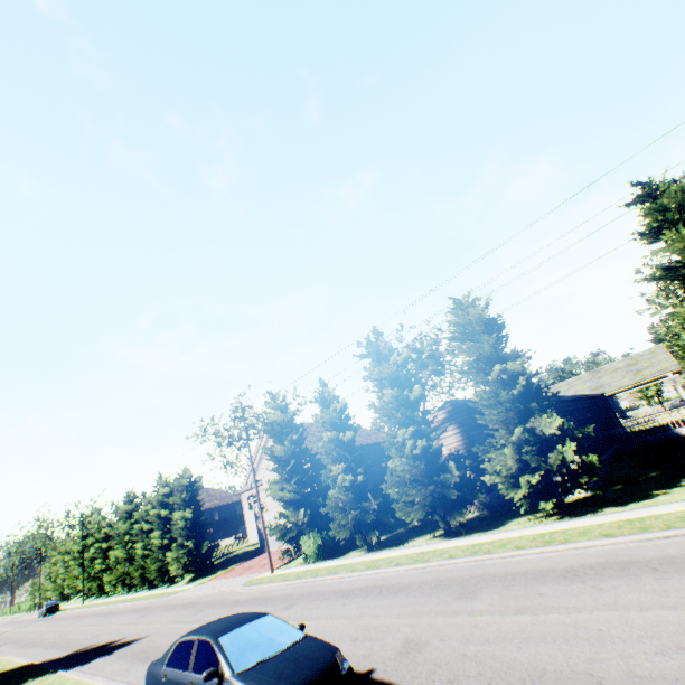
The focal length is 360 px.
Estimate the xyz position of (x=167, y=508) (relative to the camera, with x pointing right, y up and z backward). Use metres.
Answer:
(-19.95, -19.06, -40.38)

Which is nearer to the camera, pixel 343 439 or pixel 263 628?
pixel 263 628

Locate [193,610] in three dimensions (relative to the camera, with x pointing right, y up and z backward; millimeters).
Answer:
(-8255, -14863, -19602)

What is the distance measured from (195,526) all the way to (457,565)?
104 ft

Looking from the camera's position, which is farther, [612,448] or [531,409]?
[612,448]

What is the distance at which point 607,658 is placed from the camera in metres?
5.44

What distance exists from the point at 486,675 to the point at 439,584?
572cm

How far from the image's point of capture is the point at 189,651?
272 inches

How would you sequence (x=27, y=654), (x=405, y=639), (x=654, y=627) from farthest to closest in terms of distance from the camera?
(x=27, y=654) > (x=405, y=639) > (x=654, y=627)

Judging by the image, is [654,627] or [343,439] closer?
[654,627]

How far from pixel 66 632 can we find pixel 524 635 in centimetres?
3516

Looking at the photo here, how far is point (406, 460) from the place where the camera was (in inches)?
733

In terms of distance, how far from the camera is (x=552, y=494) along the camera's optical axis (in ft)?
47.6

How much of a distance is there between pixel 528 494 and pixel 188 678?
1372 cm

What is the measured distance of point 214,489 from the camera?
74909 millimetres

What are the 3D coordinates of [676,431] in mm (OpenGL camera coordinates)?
(20981, -5687, -22858)

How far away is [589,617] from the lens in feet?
22.1

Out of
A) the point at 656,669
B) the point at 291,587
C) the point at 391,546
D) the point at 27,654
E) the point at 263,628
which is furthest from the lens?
the point at 27,654

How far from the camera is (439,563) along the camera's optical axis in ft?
44.2

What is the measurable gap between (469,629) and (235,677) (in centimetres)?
488

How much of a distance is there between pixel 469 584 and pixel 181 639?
7.67m

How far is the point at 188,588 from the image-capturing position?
29.9 meters

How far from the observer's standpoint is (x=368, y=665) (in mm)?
7511
